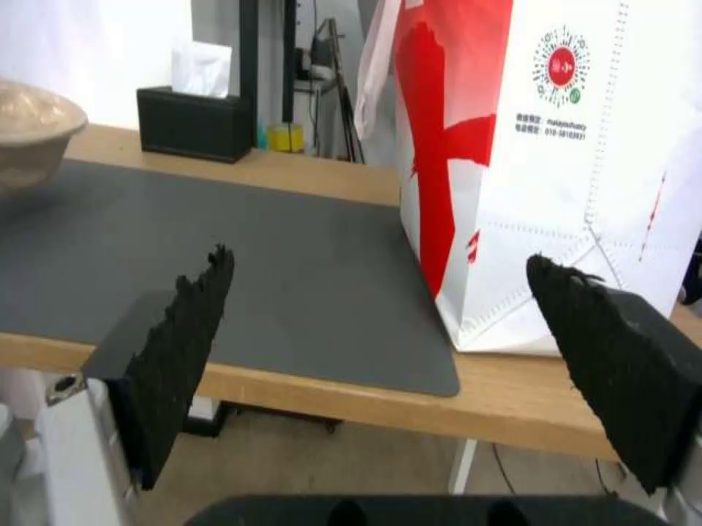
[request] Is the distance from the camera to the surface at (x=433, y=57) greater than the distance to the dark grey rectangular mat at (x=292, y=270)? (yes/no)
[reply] No
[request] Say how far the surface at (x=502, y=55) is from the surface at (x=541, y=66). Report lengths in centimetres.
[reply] Around 3.2 cm
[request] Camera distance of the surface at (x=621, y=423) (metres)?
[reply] Around 0.088 m
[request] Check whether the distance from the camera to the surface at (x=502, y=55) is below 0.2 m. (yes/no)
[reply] No
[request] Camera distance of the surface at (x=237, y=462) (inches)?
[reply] Around 46.3 in
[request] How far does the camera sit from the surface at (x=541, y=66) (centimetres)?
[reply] Around 28.0 cm
